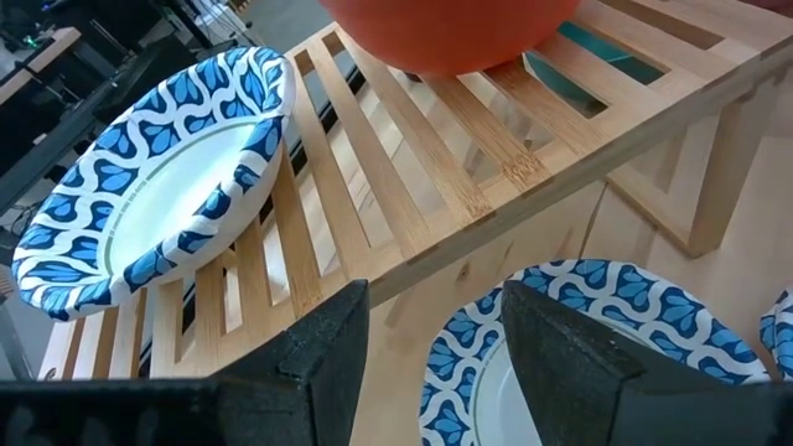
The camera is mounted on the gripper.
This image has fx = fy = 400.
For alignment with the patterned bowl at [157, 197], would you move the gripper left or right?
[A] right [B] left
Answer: [B] left
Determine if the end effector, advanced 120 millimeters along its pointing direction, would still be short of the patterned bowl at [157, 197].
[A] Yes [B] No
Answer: [A] Yes
